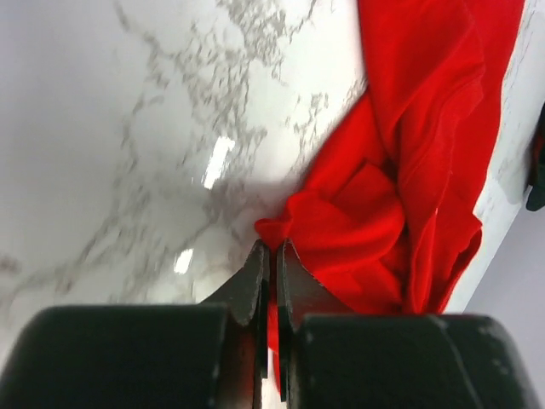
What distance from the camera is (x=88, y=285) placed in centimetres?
11.2

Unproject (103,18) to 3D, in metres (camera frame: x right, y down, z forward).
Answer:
(-0.045, -0.049, 0.086)

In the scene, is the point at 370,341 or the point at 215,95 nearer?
the point at 370,341

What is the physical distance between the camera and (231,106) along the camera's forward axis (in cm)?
12.1

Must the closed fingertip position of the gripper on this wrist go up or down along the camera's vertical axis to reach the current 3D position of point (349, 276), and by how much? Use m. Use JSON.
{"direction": "down", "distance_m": 0.023}

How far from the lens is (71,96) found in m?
0.088

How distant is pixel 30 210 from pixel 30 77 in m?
0.035

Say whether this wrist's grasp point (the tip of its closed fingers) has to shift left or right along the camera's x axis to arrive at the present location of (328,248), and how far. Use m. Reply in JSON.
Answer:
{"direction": "right", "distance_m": 0.028}

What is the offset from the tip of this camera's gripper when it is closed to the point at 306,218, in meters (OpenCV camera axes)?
(0.016, -0.012, 0.016)

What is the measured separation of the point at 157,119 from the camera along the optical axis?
105 mm

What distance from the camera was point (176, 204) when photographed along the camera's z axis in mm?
123

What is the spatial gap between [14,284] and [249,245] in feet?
0.292

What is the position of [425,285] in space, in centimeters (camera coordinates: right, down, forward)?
(9.5, 5.1, 21.2)

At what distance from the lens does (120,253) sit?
0.378ft

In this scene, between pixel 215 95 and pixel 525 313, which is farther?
pixel 525 313

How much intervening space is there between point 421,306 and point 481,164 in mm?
118

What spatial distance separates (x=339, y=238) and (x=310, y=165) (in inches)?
1.57

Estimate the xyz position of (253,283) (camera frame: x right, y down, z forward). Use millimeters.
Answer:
(-7, 22, 93)

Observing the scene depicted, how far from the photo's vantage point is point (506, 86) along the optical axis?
0.999ft

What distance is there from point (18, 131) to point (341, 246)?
0.139m

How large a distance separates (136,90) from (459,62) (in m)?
0.160

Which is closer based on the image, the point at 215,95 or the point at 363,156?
the point at 215,95

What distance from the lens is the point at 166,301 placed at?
137mm

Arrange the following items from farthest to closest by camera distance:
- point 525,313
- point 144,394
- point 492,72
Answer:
point 525,313, point 492,72, point 144,394

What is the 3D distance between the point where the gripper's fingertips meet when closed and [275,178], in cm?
3.1

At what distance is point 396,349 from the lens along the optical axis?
0.101ft

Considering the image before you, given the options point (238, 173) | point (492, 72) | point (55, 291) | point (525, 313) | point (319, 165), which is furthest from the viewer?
point (525, 313)
